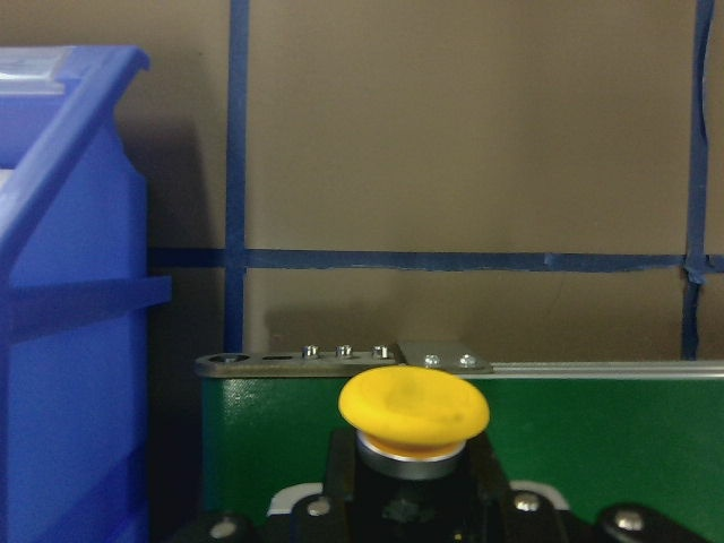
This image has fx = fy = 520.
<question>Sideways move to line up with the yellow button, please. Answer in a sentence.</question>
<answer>My estimate is 0.3 cm right.</answer>
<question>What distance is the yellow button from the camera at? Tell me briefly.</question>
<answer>About 14.4 cm from the camera.</answer>
